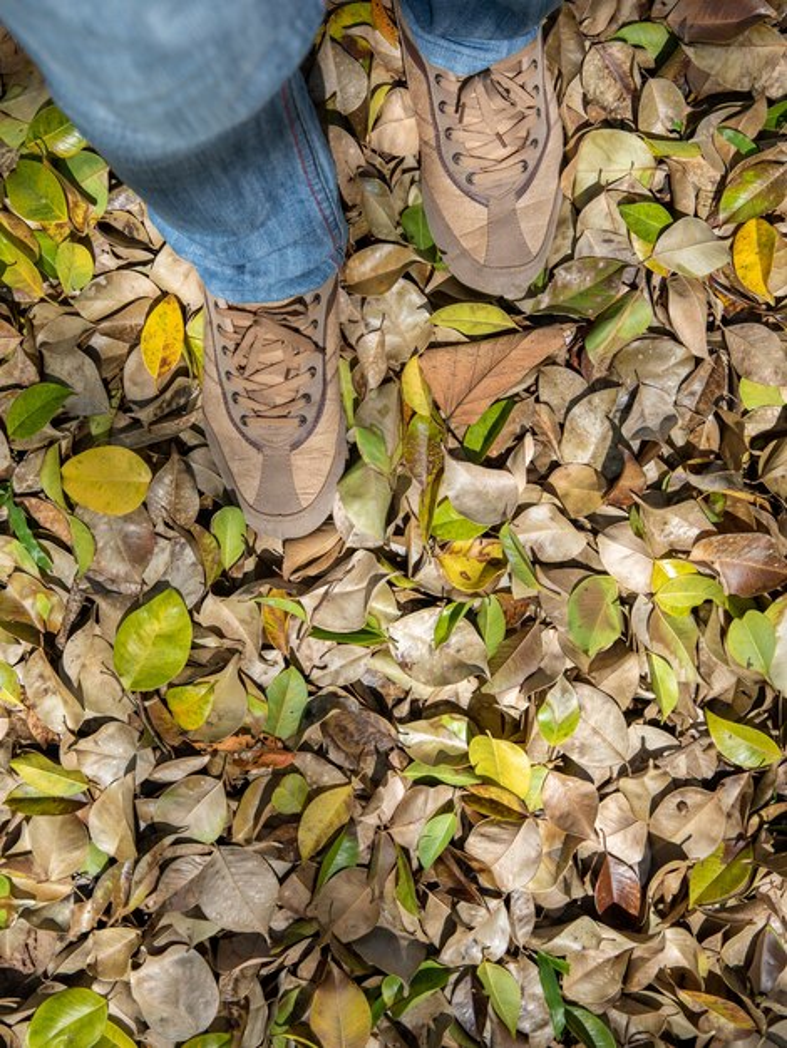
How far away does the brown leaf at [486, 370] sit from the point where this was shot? 112.4 centimeters
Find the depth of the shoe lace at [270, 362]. 109.8 centimeters
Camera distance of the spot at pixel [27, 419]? 113.1 centimeters
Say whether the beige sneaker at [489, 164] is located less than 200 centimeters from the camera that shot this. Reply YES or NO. YES
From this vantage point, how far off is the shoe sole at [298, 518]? 112.0 centimeters
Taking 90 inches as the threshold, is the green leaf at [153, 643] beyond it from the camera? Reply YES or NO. NO
